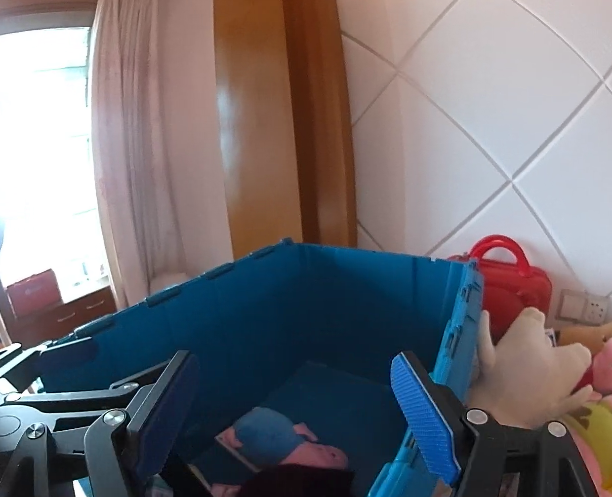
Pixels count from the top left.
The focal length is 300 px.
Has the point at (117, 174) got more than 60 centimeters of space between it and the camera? yes
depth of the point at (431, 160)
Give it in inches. Roughly 28.9 inches.
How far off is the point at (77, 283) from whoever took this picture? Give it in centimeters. 127.2 centimeters, roughly.
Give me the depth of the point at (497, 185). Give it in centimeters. About 64.9 centimeters from the camera.
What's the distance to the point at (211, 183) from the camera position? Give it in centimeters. That's 126.4 centimeters.
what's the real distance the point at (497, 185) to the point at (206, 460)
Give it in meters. Looks like 0.883 meters.
